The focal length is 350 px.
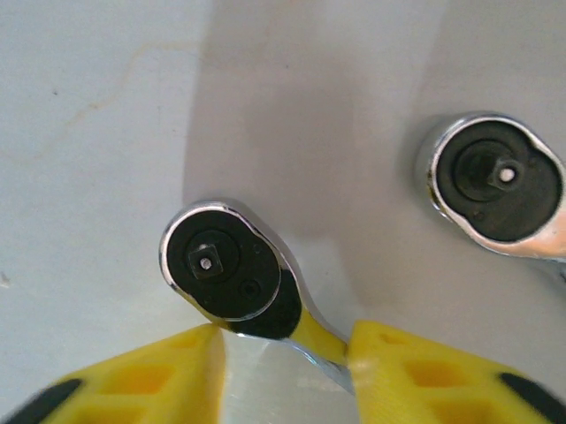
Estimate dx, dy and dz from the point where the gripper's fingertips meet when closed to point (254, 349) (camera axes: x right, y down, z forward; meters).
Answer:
(-0.011, 0.007, 0.012)

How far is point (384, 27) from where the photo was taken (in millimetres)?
84

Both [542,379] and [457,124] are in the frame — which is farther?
[542,379]

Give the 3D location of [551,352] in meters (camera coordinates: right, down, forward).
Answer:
(0.080, 0.042, 0.103)

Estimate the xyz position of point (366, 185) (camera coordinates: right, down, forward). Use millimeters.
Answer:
(22, -7, 93)

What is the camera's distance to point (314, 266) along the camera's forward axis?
0.099 metres

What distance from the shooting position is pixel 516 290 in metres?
0.098

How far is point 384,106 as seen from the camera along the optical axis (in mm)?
88

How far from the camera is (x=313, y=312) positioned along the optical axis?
0.335 feet

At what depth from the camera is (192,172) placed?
0.309 feet

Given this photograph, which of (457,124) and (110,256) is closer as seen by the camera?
(457,124)

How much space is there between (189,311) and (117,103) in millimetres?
62

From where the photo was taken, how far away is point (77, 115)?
0.092 m

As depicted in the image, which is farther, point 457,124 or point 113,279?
point 113,279

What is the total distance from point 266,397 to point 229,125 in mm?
84

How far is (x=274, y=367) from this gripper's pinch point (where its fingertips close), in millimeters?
20

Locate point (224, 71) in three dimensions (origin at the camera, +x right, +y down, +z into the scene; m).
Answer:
(-0.015, -0.035, 0.088)

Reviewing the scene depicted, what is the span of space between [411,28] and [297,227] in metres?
0.058

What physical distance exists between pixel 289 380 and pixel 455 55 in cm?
10.3

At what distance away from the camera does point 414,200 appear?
0.094m

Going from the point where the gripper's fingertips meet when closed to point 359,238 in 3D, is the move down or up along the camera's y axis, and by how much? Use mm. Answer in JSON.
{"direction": "up", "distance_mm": 27}

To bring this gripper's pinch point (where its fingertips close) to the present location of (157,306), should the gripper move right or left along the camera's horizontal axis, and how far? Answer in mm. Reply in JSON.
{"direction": "left", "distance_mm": 39}

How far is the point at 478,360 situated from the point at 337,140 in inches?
2.32

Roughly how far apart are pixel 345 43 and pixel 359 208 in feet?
0.138

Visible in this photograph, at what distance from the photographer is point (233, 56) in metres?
0.087
